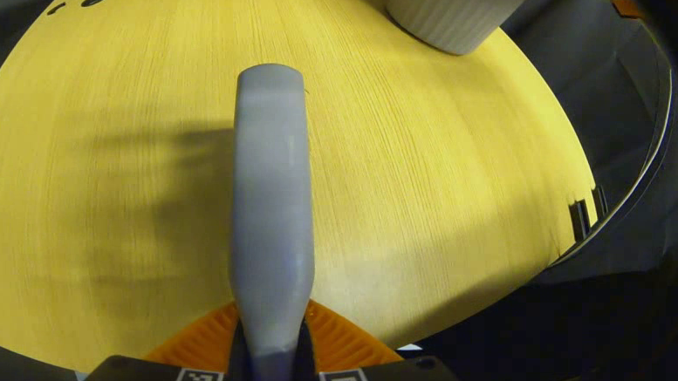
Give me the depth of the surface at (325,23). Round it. roughly 34 centimetres
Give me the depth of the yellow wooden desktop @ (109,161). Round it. roughly 19 centimetres
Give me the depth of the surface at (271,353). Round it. roughly 9 centimetres
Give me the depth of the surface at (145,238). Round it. roughly 18 centimetres
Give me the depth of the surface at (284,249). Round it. roughly 10 centimetres
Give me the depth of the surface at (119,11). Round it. roughly 24 centimetres
